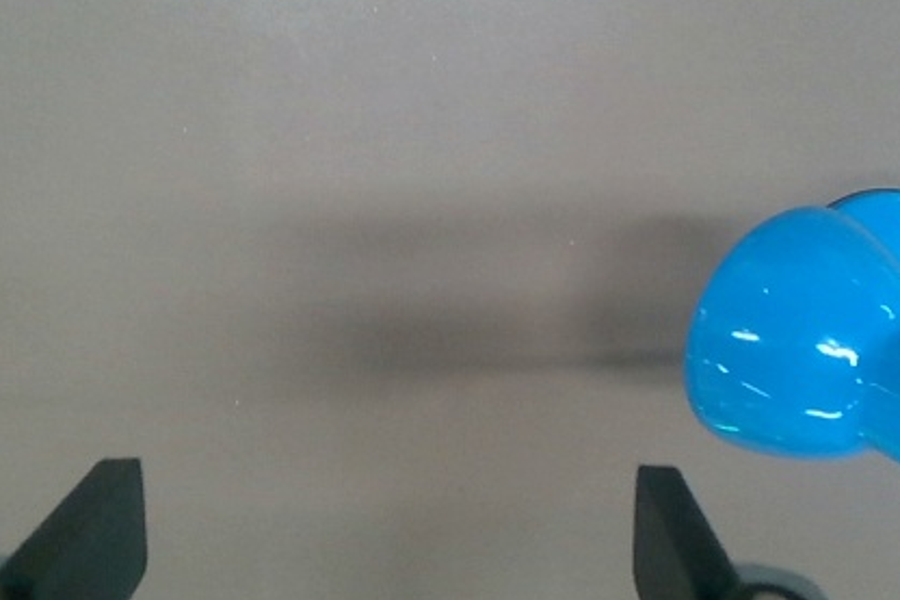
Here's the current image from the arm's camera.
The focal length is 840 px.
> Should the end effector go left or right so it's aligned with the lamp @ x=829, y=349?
Right
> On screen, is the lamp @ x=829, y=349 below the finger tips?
No
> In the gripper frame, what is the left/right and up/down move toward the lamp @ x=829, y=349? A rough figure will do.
Right 0.16 metres, then down 0.03 metres
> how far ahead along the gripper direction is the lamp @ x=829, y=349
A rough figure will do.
0.17 metres
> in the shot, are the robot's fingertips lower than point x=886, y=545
No
